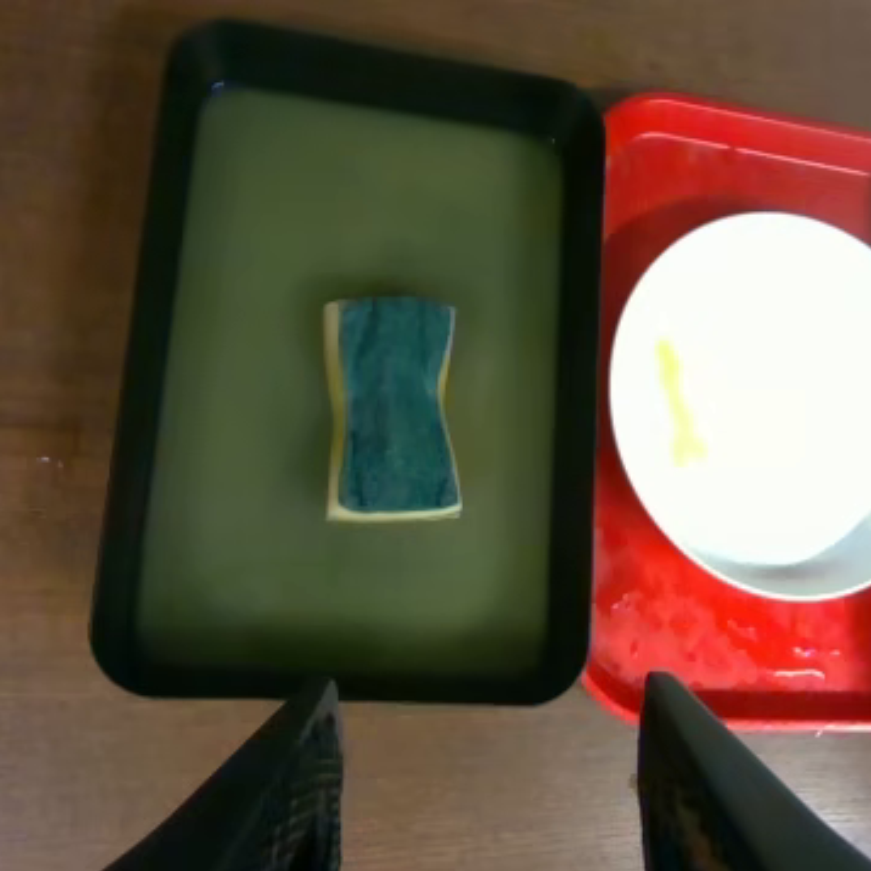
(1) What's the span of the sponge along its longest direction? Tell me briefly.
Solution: I'd guess 92 mm.
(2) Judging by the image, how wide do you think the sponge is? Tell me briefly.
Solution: It measures about 44 mm.
